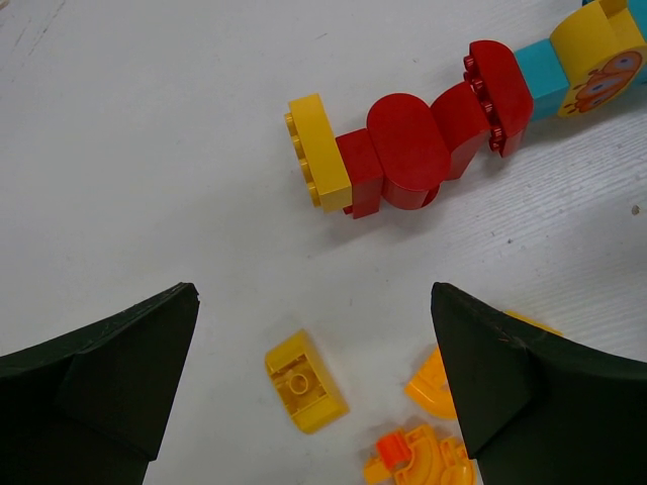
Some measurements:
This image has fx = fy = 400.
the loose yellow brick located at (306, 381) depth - 25.5 centimeters
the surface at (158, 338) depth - 11.9 centimeters
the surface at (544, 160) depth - 24.9 centimeters
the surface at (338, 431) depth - 26.4 centimeters
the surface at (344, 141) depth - 22.6 centimeters
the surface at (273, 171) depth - 31.2 centimeters
